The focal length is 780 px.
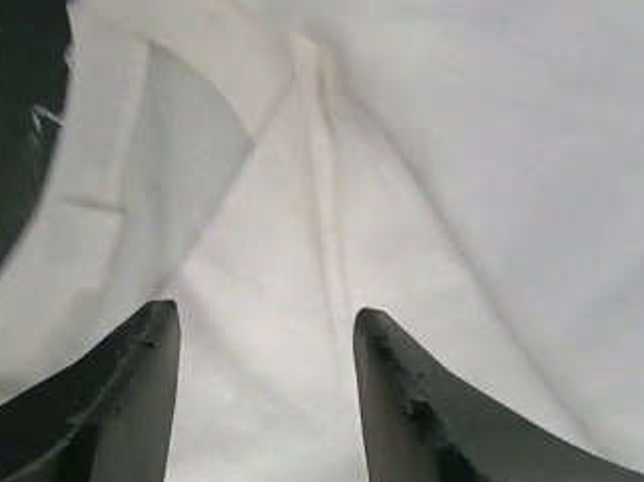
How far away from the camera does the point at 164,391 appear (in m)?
0.13

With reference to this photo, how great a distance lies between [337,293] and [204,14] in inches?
4.36

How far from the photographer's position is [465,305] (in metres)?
0.29

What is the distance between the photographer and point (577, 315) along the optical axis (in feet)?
0.95

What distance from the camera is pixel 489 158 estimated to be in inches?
11.05

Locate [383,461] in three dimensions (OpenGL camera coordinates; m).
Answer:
(0.010, -0.035, -0.123)

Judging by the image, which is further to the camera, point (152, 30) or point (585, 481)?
point (152, 30)

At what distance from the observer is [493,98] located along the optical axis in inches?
10.94

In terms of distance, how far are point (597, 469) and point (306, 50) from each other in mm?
218

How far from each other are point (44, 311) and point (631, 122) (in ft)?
0.73

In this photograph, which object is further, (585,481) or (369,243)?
(369,243)

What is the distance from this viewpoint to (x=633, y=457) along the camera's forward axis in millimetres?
296

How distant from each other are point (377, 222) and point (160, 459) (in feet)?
0.54

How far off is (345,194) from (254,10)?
0.07 m

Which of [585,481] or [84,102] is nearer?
[585,481]

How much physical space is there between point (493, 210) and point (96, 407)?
213mm

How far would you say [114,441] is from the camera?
0.10m

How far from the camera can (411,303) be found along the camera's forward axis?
0.937 ft

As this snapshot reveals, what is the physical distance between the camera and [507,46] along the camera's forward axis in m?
0.28

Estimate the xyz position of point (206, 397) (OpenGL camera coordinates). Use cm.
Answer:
(-4.4, -5.9, -29.2)

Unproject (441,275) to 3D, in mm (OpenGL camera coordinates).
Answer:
(43, -13, -286)
